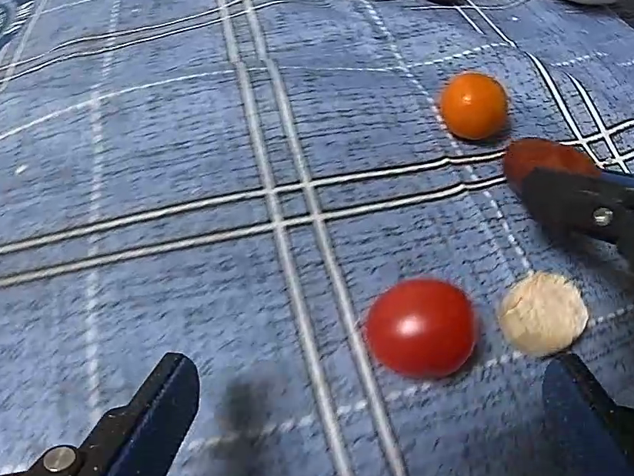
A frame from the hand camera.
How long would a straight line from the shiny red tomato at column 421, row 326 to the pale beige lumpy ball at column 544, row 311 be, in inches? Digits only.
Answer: 2
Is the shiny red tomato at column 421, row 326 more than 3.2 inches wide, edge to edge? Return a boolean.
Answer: false
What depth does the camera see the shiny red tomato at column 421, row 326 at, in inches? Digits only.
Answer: 5
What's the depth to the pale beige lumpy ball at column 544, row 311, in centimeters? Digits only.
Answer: 14
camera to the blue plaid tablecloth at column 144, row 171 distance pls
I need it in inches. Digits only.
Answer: 7
